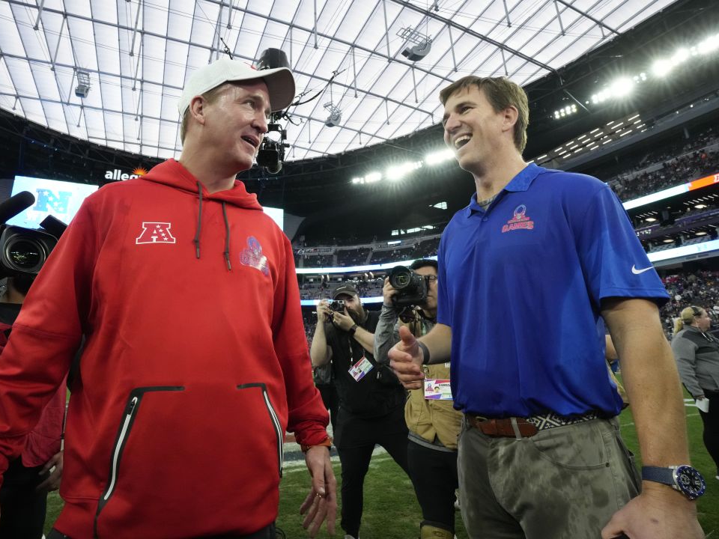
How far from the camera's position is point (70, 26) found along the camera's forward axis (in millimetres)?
15610

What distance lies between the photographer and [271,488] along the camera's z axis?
1513mm

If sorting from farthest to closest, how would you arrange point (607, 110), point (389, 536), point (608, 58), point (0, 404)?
1. point (607, 110)
2. point (608, 58)
3. point (389, 536)
4. point (0, 404)

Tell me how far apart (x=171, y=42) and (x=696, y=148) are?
27.2 meters

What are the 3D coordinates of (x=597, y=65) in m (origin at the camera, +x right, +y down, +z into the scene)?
(8.92, -7.68, 18.36)

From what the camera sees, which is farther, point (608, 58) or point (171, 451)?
point (608, 58)

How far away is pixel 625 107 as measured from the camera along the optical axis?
22.5 metres

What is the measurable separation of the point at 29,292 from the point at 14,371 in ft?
0.82

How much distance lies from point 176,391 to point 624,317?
4.35 ft

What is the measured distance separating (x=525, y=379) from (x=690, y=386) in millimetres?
4996

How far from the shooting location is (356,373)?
3903 mm

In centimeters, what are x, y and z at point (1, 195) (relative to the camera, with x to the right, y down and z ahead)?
(-1808, -372, 2384)

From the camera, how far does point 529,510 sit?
4.92ft

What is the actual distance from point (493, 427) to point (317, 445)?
0.64 metres

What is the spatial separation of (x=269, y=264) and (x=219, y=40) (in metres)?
17.8

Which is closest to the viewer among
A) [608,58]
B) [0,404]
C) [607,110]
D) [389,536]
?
[0,404]

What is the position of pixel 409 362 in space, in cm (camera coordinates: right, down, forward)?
(19, 36, 187)

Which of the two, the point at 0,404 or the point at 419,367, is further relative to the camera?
the point at 419,367

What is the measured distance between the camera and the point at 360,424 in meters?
3.83

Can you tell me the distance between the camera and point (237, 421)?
1.44m

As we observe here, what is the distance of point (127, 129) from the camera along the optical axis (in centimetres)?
2247

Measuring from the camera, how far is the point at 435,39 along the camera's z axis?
1676 cm

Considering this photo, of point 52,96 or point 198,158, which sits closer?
point 198,158
